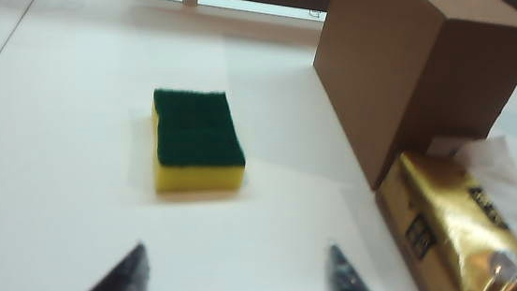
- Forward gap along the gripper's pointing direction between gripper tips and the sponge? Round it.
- 21 cm
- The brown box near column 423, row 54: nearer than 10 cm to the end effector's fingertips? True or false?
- false
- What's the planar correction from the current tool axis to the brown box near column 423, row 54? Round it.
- right 12 cm, down 6 cm
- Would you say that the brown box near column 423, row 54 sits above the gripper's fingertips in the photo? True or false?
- true
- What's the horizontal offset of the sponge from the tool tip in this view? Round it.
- left 6 cm
